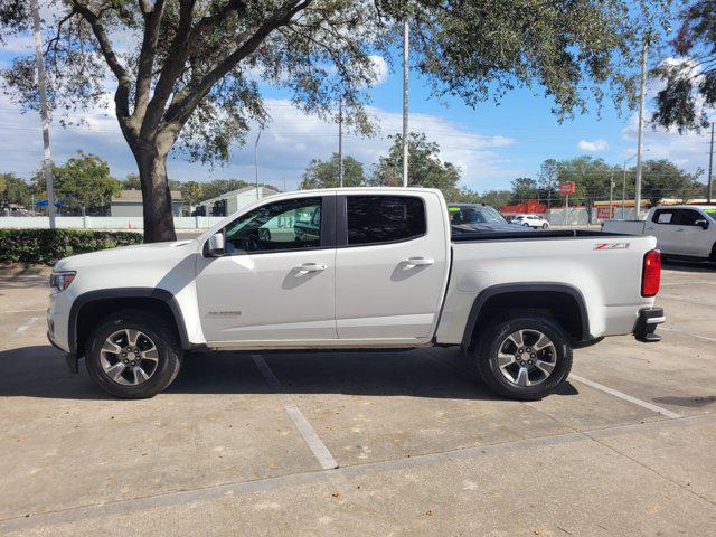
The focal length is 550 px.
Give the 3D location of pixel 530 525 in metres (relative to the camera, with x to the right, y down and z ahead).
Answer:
(0.94, 1.40, 3.03)

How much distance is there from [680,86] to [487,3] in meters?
18.5

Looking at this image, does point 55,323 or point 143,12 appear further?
point 143,12

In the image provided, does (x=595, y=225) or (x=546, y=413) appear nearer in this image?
(x=546, y=413)

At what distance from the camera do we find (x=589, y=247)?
15.7 ft

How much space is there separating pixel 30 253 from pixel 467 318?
45.0 ft

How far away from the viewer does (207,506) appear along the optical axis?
322cm

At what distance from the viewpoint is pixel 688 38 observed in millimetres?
22562

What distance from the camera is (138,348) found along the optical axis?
16.2 feet

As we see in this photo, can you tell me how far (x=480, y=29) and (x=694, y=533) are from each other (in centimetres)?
895

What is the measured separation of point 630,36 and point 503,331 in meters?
8.70

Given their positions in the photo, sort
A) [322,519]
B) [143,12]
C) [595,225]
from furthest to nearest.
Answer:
[595,225]
[143,12]
[322,519]

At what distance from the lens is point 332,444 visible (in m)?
4.07

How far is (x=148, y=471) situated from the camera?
3.66 metres

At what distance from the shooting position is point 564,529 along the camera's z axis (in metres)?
2.98

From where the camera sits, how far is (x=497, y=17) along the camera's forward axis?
966 cm

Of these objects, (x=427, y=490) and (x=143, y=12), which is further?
(x=143, y=12)

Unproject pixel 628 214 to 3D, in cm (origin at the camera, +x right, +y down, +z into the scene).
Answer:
(3291, -661, 6750)

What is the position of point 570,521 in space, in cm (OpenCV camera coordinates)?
(117, 140, 306)

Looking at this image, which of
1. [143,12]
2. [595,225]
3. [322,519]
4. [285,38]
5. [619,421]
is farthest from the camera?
[595,225]

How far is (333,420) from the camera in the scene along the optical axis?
4555mm

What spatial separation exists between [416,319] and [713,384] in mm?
3182

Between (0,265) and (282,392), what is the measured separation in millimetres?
12564
